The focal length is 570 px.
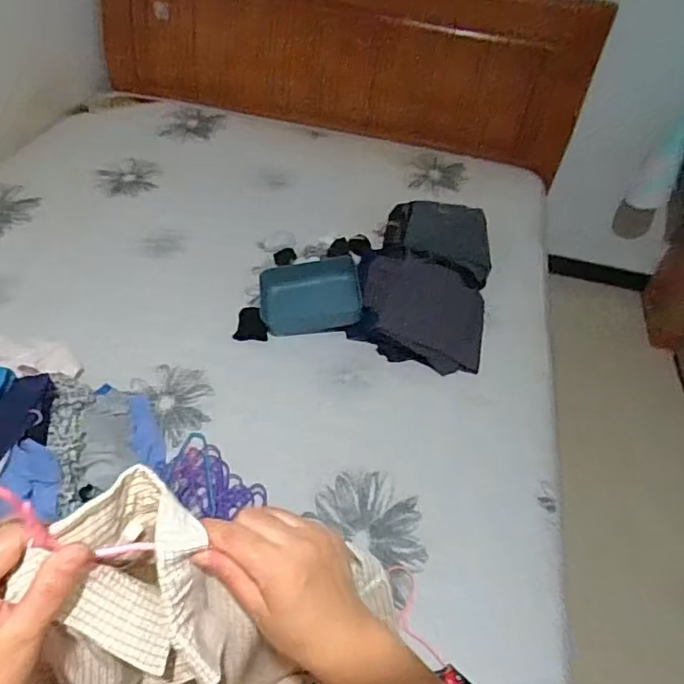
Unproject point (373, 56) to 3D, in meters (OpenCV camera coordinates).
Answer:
(0.110, -1.001, 1.981)

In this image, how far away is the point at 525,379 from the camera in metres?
1.281

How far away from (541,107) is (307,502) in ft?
4.901

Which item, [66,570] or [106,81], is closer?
[66,570]

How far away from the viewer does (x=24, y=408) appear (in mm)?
998

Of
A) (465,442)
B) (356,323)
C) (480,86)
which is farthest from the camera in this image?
(480,86)

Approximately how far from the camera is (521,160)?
77.81 inches

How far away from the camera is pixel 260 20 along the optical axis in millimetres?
1999

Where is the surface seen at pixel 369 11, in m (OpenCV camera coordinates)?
(0.091, -1.103, 1.888)

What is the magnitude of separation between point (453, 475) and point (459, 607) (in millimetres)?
236

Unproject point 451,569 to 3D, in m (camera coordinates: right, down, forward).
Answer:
(0.197, 0.410, 1.018)

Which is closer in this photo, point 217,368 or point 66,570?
point 66,570

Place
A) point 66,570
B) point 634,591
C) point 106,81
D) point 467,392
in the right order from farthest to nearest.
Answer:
point 106,81
point 634,591
point 467,392
point 66,570

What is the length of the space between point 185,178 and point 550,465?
1.377 metres

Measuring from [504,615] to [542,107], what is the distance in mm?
1557

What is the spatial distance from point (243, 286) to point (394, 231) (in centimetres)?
44.8

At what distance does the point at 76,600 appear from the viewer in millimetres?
335

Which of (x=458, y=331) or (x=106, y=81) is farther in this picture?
(x=106, y=81)

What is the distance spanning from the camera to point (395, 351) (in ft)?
4.523

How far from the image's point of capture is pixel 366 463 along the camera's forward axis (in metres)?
1.147

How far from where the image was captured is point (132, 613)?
364 mm

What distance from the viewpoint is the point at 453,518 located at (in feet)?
3.491

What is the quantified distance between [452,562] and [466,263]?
33.02 inches
